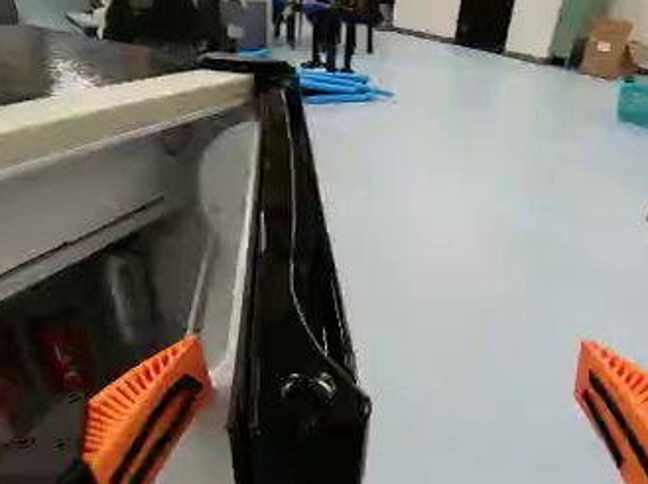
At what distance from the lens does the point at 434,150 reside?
9.246ft

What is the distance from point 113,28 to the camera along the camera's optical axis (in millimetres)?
1968

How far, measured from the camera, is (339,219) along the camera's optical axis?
196.5 cm

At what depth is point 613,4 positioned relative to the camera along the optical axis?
18.354 feet

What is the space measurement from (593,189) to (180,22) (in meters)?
2.151

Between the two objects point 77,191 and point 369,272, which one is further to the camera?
point 369,272

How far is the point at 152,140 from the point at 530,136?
3201 mm

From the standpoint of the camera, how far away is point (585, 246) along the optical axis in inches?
73.53

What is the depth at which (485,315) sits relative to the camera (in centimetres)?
143.6

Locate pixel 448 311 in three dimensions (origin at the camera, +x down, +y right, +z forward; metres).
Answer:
(0.223, 0.396, 1.448)

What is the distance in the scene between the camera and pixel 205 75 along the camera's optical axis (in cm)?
48.2

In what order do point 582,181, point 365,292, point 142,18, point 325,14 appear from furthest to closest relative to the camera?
1. point 325,14
2. point 582,181
3. point 142,18
4. point 365,292

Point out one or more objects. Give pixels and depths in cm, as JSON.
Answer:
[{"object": "darker can", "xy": [130, 294], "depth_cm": 68.7}]

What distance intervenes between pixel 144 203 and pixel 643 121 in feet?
14.041

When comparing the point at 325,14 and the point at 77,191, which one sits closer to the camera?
the point at 77,191

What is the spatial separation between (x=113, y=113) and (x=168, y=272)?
36.3cm

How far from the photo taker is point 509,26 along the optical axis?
609.7 centimetres

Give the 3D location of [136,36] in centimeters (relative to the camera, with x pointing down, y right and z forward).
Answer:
(-80.3, -71.7, 196.6)
